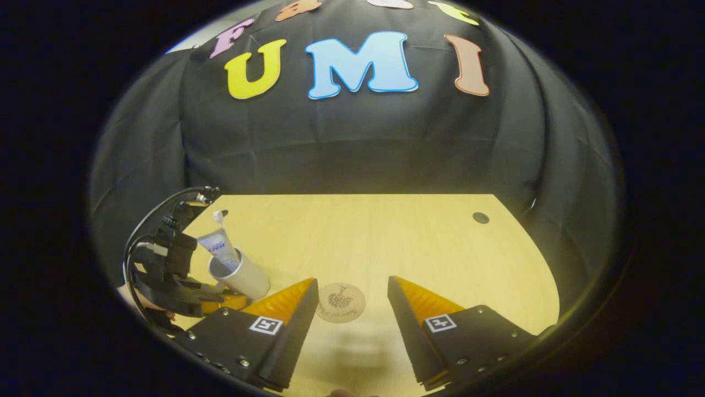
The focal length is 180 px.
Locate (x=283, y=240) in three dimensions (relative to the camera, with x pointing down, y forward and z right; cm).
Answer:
(10.2, 40.2, -17.4)

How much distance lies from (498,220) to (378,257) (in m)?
0.39

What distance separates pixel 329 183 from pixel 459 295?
0.57 metres

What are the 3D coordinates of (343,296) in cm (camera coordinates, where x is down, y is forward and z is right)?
(17.9, 26.2, -1.7)

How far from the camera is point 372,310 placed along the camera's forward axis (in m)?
0.23

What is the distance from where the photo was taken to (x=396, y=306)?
11.3cm

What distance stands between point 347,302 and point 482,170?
625 mm

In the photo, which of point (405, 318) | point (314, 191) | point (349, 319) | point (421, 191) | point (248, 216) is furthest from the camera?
point (314, 191)

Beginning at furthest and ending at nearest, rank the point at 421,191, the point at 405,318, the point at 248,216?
1. the point at 421,191
2. the point at 248,216
3. the point at 405,318

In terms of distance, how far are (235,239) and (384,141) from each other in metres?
0.55

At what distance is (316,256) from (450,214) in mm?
384

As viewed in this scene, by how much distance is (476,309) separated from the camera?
64 mm

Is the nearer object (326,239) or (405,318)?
(405,318)

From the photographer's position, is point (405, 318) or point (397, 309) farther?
point (397, 309)

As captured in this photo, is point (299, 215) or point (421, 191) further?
point (421, 191)

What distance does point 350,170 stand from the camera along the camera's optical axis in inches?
24.03

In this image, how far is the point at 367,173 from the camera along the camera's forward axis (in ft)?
1.98

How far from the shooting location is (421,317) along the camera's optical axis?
7.6 centimetres

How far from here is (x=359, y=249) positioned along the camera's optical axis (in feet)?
1.22

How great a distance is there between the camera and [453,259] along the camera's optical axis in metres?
0.31

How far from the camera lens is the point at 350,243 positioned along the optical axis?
1.283 ft

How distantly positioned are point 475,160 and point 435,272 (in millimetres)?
457

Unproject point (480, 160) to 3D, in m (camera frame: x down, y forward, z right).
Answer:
(-0.171, 0.485, 0.441)
